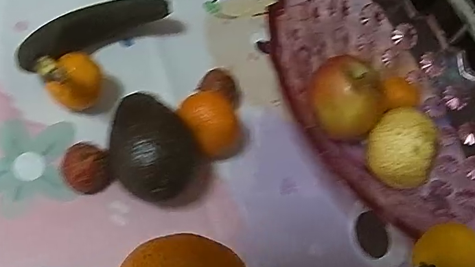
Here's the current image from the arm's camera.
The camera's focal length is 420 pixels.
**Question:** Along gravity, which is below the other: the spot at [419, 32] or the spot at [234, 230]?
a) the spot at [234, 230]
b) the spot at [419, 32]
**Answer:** a

